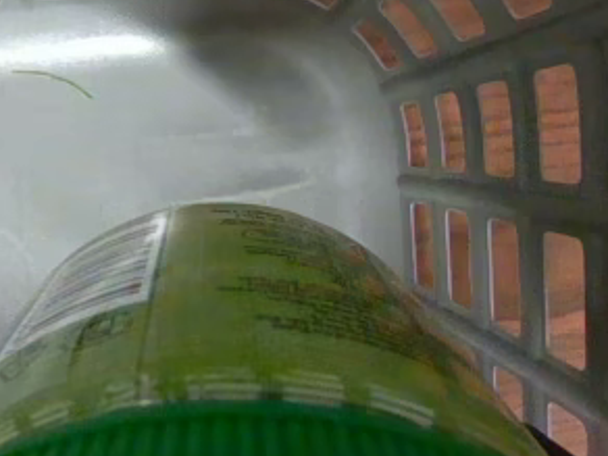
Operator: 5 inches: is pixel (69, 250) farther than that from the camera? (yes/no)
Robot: Yes.
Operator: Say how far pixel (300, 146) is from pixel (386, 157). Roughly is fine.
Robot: Around 3 centimetres.
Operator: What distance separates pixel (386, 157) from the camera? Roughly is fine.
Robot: Around 22 centimetres.
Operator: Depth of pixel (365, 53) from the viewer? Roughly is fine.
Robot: Around 21 centimetres.
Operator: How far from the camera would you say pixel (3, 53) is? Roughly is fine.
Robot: Around 20 centimetres.
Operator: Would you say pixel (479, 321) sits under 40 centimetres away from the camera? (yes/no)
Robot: Yes.
